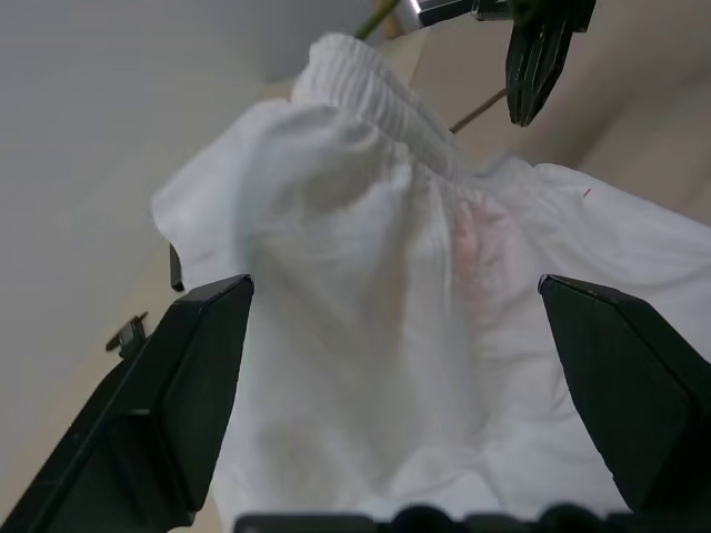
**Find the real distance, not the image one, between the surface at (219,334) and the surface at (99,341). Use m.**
approx 0.622 m

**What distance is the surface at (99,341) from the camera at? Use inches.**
That's 23.7 in.

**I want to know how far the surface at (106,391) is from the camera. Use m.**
Somewhere near 0.062 m.

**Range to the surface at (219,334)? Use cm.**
It's roughly 8.1 cm from the lens.

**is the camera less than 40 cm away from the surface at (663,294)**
yep

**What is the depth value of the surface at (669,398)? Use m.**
It's about 0.064 m away.

